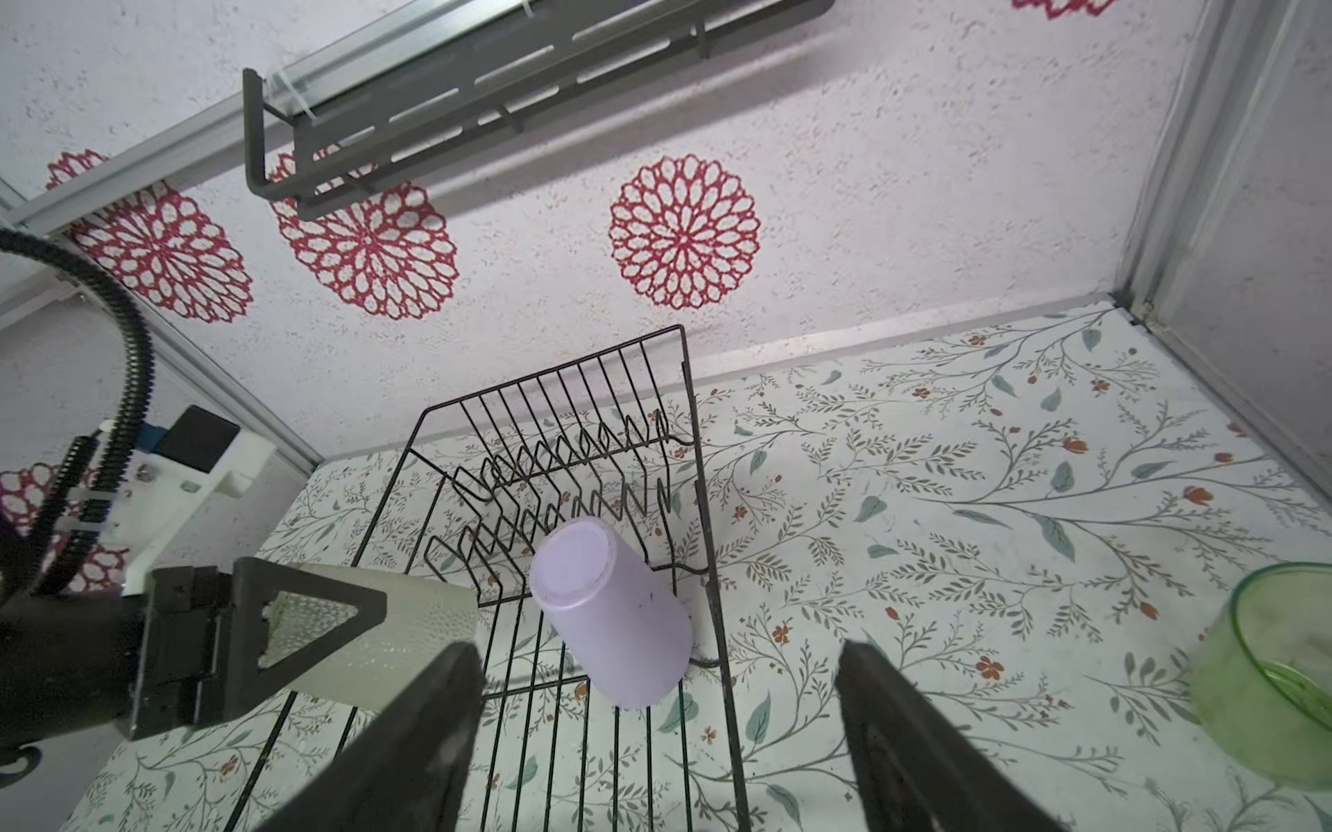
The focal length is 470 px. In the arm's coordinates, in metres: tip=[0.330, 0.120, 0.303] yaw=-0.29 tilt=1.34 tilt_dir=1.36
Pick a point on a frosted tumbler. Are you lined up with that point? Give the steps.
Frosted tumbler: at (425, 619)
Where the gripper would land if lowered straight down: below the picture
Gap right in the picture ~ -0.219 m
Gap up in the picture ~ 0.113 m
Picture right, in the arm's axes = (cos(yaw), sin(yaw)) = (cos(-0.29), sin(-0.29)) = (0.958, -0.286)
Picture up, in the arm's axes = (-sin(yaw), cos(yaw)) = (0.286, 0.958)
Move = gap right * picture right + gap up * picture up = -0.219 * (0.958, -0.286) + 0.113 * (0.286, 0.958) = (-0.177, 0.171) m
Goal = tip + move = (0.330, 0.120) + (-0.177, 0.171) = (0.153, 0.291) m
Distance to move = sqrt((-0.177)**2 + 0.171**2) = 0.246 m
Lined up (within 0.02 m)? 0.246 >= 0.02, so no
